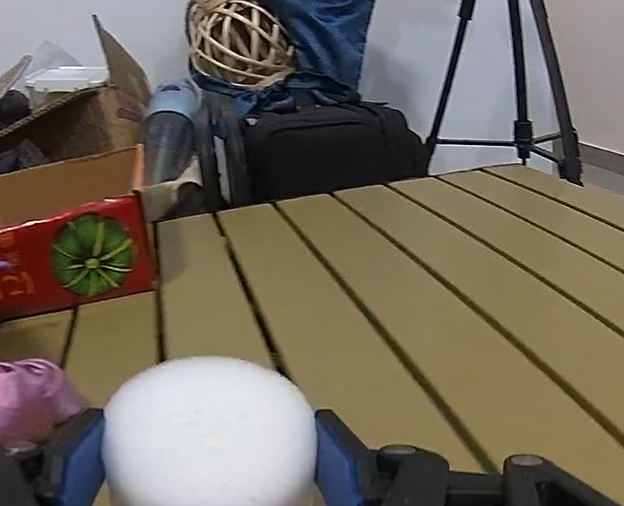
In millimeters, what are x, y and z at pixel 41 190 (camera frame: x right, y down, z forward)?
(-278, -68, 562)

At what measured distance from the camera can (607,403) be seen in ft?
0.757

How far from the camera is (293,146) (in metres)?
0.766

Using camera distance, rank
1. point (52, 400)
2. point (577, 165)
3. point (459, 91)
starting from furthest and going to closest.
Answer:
point (459, 91), point (577, 165), point (52, 400)

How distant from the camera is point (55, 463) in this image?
0.093 meters

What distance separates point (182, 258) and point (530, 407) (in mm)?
302

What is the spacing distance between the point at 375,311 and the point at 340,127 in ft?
1.646

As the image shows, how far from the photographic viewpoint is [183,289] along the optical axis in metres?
0.394

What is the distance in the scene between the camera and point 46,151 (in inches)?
27.38

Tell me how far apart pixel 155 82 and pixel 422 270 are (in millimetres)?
848

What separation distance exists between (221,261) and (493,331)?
221 mm

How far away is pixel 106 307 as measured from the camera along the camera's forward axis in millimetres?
378

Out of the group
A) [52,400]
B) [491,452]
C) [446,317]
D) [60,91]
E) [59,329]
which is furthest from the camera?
[60,91]

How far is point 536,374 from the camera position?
259 mm

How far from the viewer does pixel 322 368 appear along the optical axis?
0.284m

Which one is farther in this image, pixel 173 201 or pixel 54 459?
pixel 173 201

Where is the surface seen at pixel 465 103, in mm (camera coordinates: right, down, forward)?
(346, -329, 1247)

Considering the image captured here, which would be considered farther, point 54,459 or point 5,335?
point 5,335

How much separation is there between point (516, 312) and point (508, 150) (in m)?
0.991

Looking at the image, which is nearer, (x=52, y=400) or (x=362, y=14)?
(x=52, y=400)

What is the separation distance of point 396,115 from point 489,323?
566 millimetres

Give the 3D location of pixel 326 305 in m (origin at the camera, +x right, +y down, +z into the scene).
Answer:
(0.009, 0.031, 0.351)

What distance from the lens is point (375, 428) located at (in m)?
0.235
